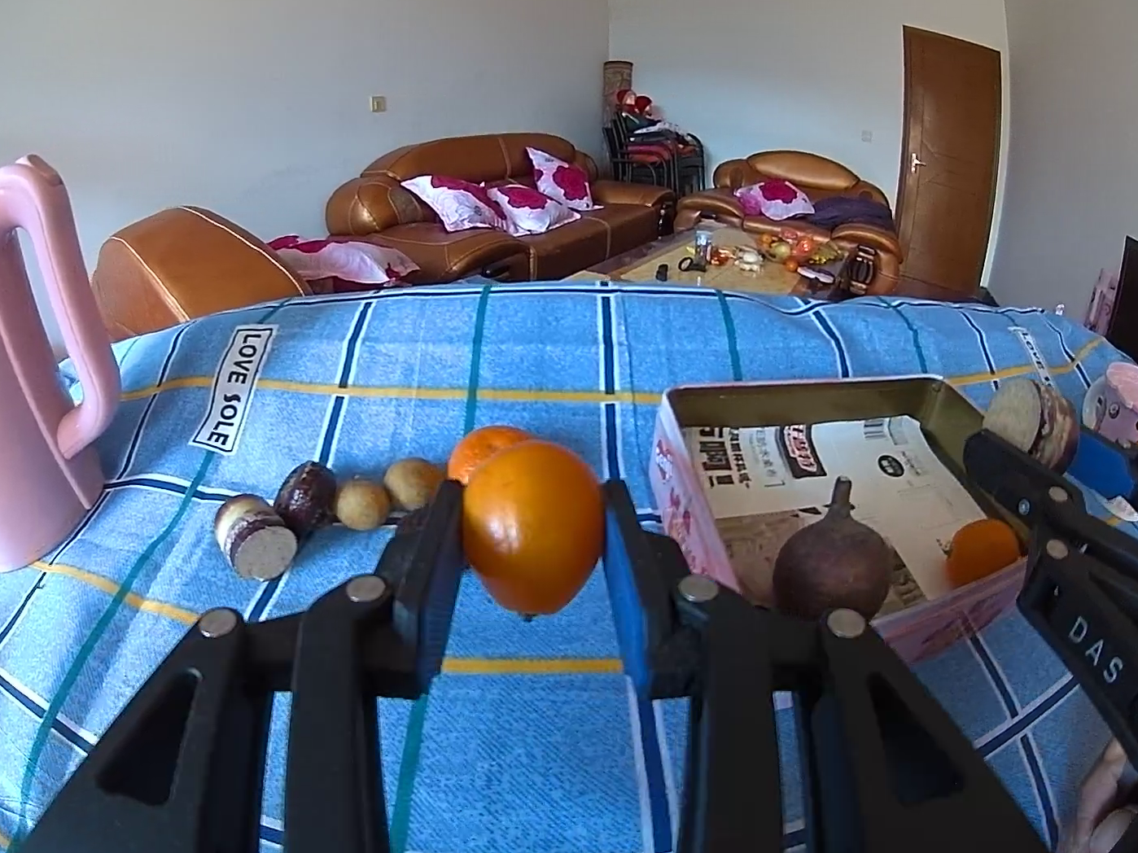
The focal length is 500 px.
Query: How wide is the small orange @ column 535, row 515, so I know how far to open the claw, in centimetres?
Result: 3.1
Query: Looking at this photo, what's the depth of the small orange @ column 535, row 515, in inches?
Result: 4.0
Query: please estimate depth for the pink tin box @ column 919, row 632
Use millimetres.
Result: 115
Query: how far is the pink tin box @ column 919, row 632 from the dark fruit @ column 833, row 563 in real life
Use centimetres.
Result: 4.7
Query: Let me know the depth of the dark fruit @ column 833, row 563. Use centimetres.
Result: 14.1
